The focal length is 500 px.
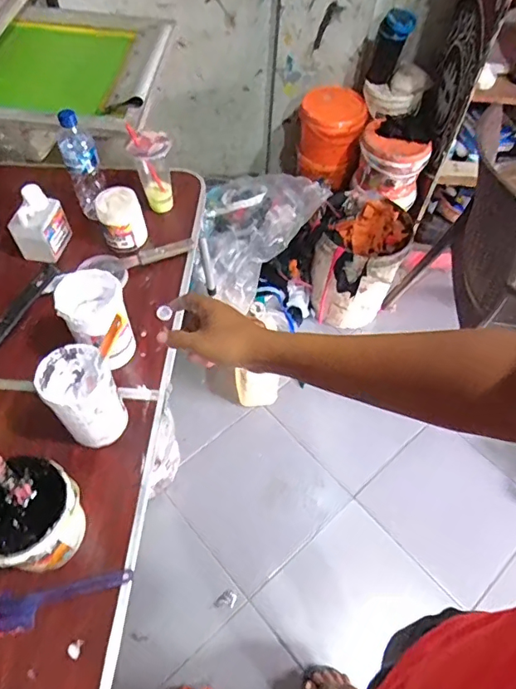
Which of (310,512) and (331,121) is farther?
(331,121)

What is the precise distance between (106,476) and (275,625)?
745mm

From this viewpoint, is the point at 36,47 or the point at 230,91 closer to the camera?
the point at 36,47

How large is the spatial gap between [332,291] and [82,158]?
2.894 ft

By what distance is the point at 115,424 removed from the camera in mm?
762

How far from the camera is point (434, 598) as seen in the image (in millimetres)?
1313

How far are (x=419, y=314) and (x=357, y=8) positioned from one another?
41.46 inches

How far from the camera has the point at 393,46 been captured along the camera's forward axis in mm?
1561

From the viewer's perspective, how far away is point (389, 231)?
1.574m

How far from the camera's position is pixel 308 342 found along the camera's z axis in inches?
18.62

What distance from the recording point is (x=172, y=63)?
5.881ft

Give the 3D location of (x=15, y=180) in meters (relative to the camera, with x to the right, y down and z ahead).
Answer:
(-0.525, -0.355, 1.077)

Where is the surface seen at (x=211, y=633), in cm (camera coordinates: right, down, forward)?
(-11.4, 70.5, 121.4)

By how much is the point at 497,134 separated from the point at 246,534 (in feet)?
4.807

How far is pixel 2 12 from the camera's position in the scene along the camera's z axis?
1.174 metres

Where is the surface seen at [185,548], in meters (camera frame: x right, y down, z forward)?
(-0.192, 0.539, 1.316)

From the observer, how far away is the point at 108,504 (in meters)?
0.753

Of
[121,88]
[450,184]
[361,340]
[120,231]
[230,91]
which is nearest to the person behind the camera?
[361,340]

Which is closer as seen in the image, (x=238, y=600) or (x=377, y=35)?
(x=238, y=600)

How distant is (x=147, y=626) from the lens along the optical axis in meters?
1.217

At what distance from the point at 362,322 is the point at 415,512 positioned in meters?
0.652

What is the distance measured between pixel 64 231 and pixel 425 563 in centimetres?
127.9

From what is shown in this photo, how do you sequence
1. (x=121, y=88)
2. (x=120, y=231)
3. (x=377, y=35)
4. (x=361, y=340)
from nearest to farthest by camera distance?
1. (x=361, y=340)
2. (x=120, y=231)
3. (x=121, y=88)
4. (x=377, y=35)
